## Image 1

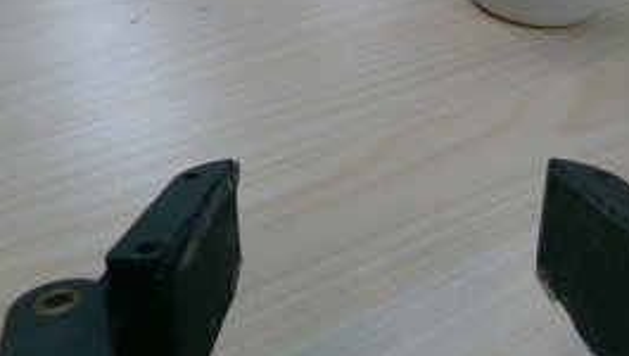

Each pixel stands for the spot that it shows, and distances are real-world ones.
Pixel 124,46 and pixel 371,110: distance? 12 centimetres
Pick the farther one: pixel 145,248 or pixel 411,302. Pixel 411,302, by depth.
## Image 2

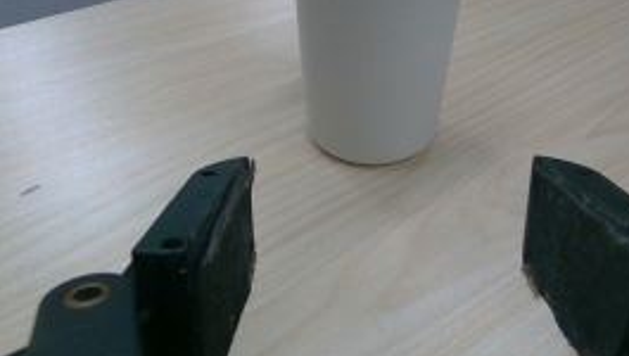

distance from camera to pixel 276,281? 21 centimetres.
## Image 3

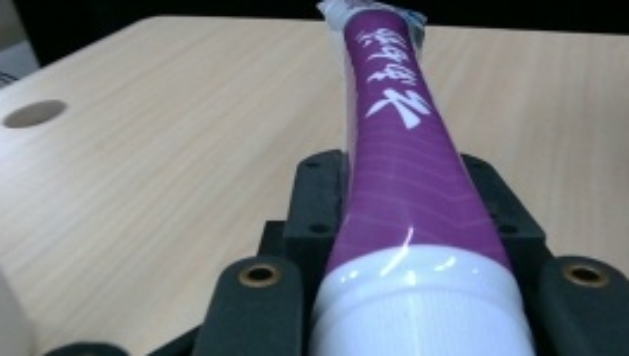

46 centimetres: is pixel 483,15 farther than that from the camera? yes
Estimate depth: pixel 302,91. Approximately 41 centimetres.
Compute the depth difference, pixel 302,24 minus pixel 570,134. Just about 23 centimetres.
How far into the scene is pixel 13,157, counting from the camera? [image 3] Pixel 13,157 sits about 38 centimetres away.
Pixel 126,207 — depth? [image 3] 31 centimetres or so.
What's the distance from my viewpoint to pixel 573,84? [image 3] Looks like 37 centimetres.
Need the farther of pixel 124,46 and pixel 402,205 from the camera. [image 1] My answer is pixel 124,46.
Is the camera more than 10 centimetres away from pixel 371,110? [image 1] yes
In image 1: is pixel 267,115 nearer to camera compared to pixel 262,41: yes
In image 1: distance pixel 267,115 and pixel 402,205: About 7 centimetres.
